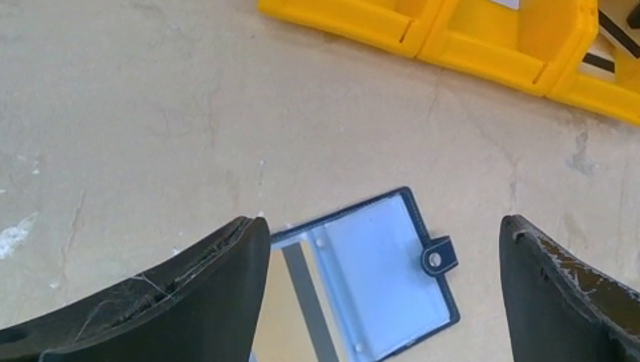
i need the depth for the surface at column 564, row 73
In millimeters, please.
431 millimeters.
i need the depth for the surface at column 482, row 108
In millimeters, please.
458 millimeters.
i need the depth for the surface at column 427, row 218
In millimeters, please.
422 millimeters.
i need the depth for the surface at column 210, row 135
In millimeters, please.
386 millimeters.
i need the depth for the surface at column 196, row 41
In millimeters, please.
395 millimeters.
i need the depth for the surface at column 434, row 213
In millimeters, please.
425 millimeters.
